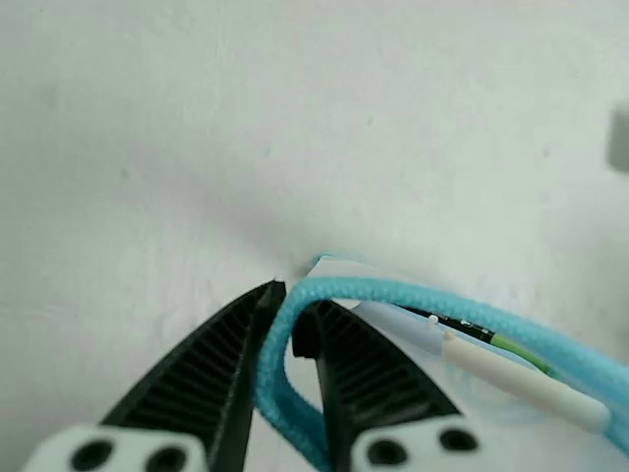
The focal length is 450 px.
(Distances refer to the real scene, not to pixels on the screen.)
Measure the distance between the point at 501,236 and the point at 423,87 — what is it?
0.103 metres

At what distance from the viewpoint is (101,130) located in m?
0.258

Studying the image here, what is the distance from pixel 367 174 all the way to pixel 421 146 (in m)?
0.037

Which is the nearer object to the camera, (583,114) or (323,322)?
(323,322)

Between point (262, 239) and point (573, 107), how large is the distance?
208 mm

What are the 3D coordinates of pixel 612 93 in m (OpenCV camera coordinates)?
(0.192, -0.085, 0.278)

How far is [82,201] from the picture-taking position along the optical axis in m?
0.258

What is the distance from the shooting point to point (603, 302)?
0.930 feet

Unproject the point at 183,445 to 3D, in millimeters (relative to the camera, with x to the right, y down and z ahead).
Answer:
(-20, 36, 74)

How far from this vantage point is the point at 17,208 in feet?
0.839

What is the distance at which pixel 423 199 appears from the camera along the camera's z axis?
0.894 ft

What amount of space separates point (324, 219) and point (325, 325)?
0.513 feet

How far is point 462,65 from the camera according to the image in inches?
10.68

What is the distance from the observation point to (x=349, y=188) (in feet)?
0.884

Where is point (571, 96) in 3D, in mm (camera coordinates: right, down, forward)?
(165, -82, 276)

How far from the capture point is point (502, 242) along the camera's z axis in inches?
10.90

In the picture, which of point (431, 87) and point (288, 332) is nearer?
point (288, 332)

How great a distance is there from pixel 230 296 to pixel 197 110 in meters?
0.111

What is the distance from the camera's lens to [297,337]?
0.404ft

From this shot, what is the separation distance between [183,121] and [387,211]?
0.132 metres

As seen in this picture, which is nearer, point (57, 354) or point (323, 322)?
point (323, 322)
